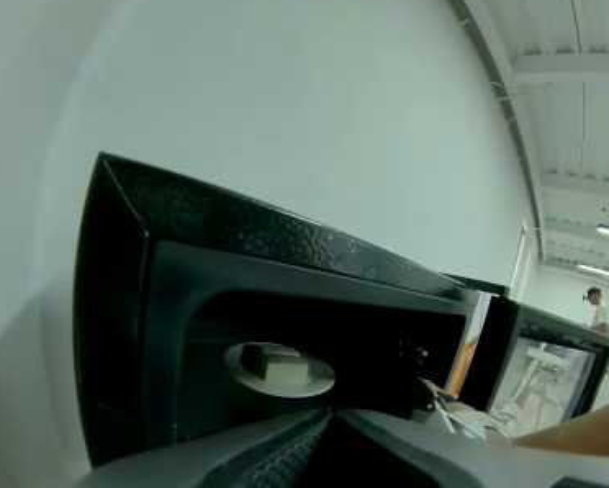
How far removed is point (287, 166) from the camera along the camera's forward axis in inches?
25.80

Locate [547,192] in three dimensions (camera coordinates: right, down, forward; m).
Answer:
(3.214, -0.863, 2.469)

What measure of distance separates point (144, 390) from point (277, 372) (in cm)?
22.3

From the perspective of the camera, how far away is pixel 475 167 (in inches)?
54.17

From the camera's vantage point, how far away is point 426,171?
3.418ft

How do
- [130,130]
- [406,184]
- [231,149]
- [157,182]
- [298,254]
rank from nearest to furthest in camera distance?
1. [157,182]
2. [298,254]
3. [130,130]
4. [231,149]
5. [406,184]

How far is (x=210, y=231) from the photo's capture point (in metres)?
0.078

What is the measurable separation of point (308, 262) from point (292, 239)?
13 mm

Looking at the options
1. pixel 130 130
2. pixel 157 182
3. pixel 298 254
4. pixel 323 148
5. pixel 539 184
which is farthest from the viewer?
pixel 539 184

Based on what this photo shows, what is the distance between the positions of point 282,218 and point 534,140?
320.7 cm

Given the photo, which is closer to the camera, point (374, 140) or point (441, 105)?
point (374, 140)

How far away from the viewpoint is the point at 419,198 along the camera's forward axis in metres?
1.036

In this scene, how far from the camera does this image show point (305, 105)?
66.1 cm

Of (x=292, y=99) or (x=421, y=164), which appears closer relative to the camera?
(x=292, y=99)

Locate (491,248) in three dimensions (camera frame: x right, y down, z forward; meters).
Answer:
(1.578, -0.021, 1.768)

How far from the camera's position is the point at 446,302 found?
200mm

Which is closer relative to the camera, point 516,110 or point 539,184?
point 516,110

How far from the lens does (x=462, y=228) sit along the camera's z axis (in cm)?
134.3

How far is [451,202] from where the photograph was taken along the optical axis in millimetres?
1214

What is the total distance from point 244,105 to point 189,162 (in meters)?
0.191

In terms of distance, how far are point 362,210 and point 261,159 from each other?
1.275ft

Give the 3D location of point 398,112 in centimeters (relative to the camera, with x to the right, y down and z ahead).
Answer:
(34.8, -52.3, 88.9)

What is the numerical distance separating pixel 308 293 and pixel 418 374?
0.270 meters
